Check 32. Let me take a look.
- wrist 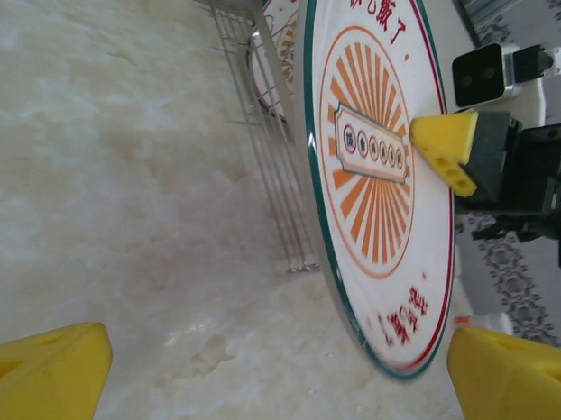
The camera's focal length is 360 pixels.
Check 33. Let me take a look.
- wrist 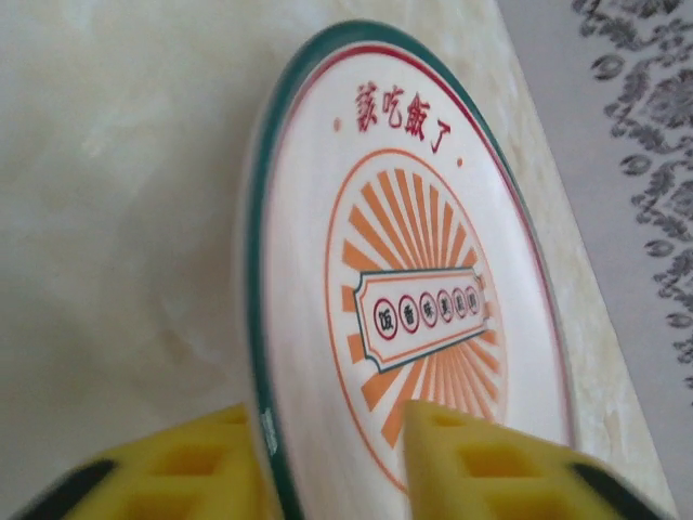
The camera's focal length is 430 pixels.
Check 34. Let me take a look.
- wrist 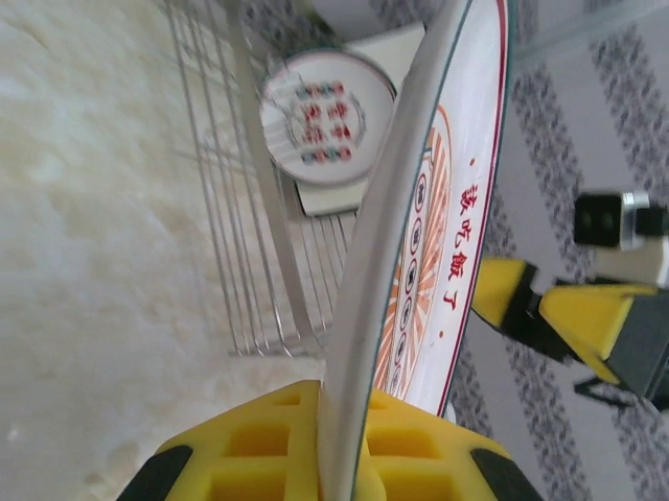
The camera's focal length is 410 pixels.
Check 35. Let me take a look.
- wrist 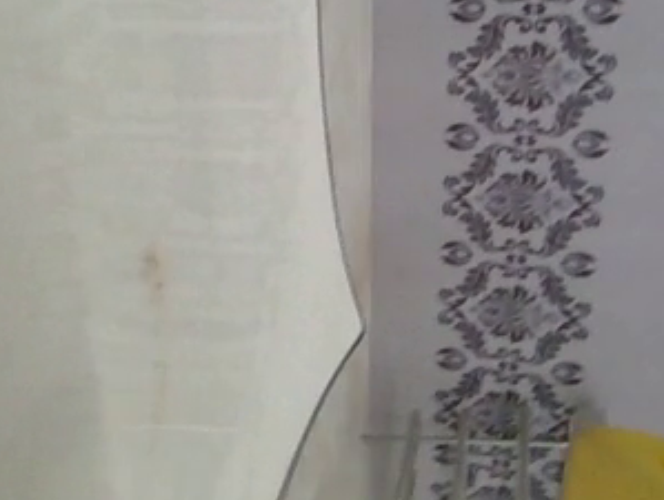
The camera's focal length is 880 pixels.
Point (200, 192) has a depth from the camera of 21.4 cm.
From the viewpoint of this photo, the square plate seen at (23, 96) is 13.2 cm away.
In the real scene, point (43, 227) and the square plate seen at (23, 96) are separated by 2.3 cm, point to point.
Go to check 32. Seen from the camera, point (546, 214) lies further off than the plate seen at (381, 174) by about 3.9 cm.
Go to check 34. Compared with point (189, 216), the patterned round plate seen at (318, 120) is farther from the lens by 12.9 cm.
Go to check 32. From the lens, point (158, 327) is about 29.6 cm away.
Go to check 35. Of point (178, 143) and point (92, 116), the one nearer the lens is point (92, 116).
